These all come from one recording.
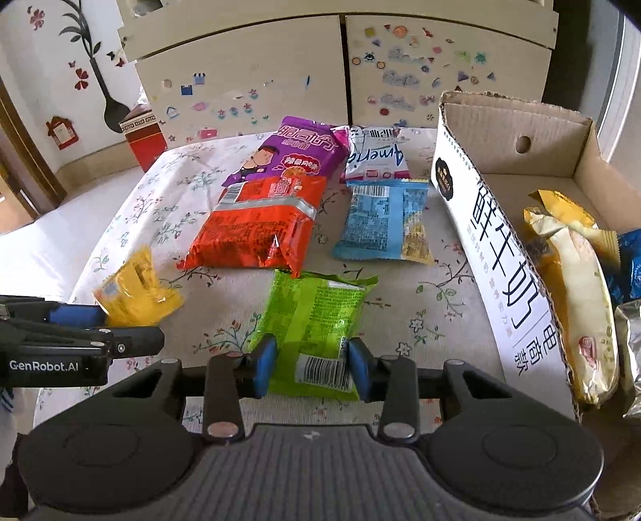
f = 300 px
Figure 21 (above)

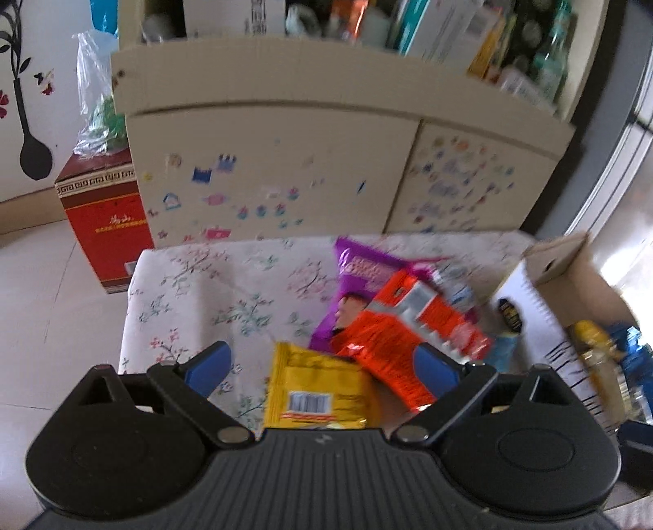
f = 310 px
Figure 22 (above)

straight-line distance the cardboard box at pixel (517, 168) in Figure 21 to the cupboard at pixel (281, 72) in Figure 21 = 28 centimetres
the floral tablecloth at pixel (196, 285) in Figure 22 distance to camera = 26 centimetres
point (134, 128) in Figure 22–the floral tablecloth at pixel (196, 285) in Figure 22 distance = 15 centimetres
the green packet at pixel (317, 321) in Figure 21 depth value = 16 centimetres
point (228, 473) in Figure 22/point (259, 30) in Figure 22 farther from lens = Point (259, 30) in Figure 22
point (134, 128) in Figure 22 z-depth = 19 centimetres
